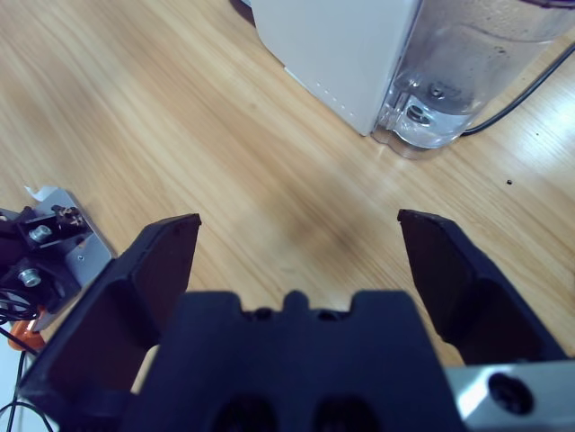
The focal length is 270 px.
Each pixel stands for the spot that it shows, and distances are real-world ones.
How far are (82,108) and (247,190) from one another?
0.230m

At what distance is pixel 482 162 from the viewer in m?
0.267

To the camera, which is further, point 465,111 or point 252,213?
point 252,213

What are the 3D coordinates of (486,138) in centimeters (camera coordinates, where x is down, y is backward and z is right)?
(-9.3, -27.2, 19.7)

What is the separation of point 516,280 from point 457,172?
11.4cm

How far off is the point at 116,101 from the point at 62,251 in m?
0.180

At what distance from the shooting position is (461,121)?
0.207 m

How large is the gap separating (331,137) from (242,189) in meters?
0.110

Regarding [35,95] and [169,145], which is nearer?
[169,145]

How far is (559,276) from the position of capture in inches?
9.47

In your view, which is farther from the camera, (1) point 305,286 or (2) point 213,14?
(2) point 213,14

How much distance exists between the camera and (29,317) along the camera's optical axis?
9.47 inches

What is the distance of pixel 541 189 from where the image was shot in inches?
10.15

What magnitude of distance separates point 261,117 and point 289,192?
92mm

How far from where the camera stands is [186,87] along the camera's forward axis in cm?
30.8

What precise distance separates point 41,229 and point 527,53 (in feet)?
1.283

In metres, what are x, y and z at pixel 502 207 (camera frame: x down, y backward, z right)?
(-0.020, -0.257, 0.201)

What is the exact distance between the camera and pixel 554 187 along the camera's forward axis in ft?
0.844

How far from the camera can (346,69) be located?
0.224 meters

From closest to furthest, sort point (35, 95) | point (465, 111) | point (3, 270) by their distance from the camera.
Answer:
point (465, 111) → point (3, 270) → point (35, 95)

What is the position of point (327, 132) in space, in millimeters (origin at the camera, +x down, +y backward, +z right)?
(-102, -285, 35)

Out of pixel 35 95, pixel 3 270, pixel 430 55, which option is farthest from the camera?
pixel 35 95

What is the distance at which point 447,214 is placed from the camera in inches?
10.21
